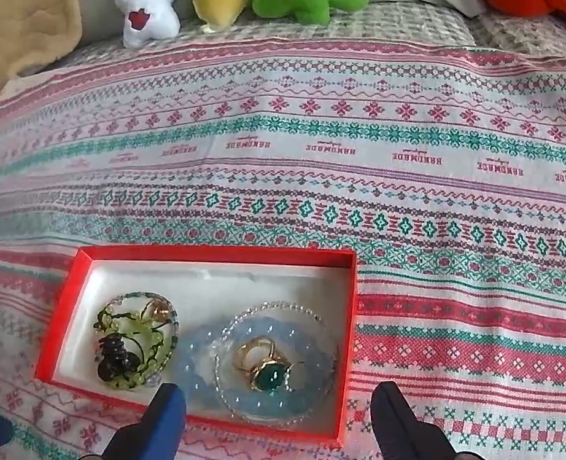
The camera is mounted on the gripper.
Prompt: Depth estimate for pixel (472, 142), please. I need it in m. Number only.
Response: 0.283

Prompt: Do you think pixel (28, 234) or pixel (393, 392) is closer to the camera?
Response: pixel (393, 392)

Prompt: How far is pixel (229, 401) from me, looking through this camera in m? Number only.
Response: 0.166

